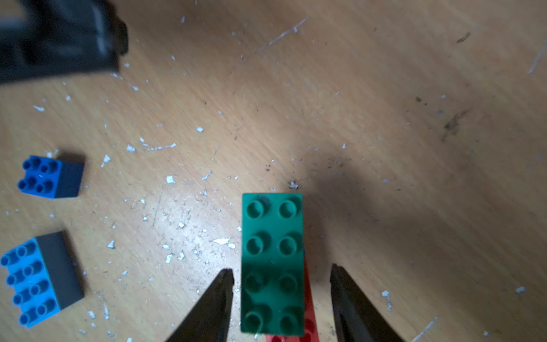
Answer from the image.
- Which horizontal and vertical shift centers the end effector on the green brick located at (272,253)? A rough figure will do. Tell me briefly.
- The offset is 0 centimetres left and 2 centimetres up.
